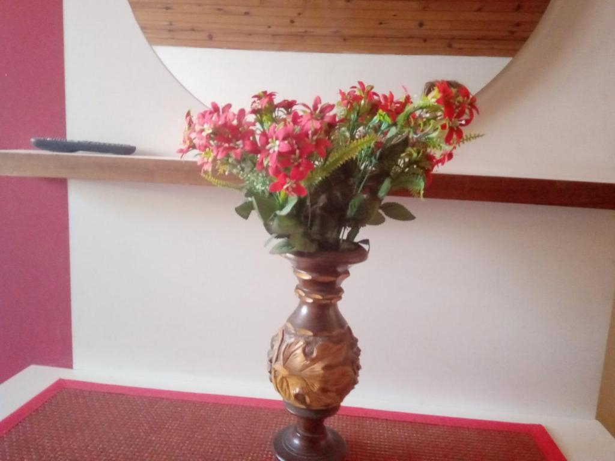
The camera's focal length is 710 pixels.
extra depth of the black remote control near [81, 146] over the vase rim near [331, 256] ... 25.3 cm
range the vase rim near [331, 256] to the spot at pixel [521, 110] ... 47.1 cm
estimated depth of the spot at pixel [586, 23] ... 115.3 cm
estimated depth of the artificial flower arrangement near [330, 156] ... 88.5 cm
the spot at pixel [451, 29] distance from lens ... 115.9 cm
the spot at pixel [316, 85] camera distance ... 120.4 cm
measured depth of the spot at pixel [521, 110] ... 118.6 cm
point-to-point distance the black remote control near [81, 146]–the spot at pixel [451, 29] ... 64.8 cm
